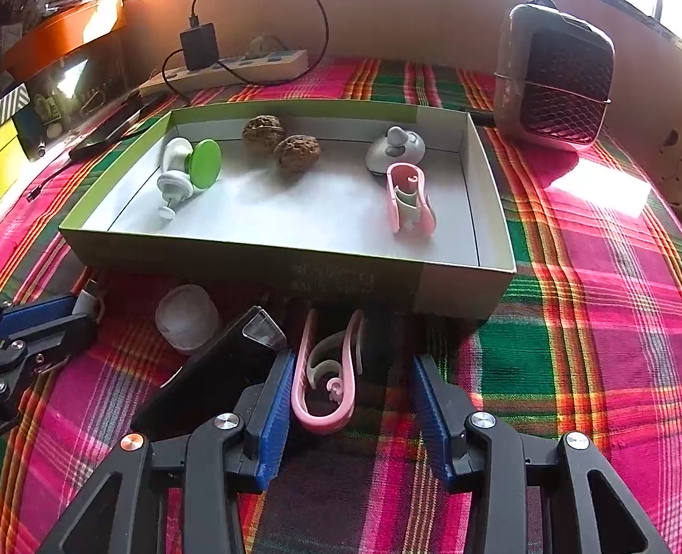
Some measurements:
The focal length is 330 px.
What depth does the camera see the spot at pixel (161,287) at? No need to be exact.
=> Approximately 6 inches.
distance from camera to the spot at pixel (536,58)? No need to be exact.
=> Approximately 7 inches.
which one closer to camera, the spot at pixel (583,241) or the spot at pixel (557,475)?
=> The spot at pixel (557,475).
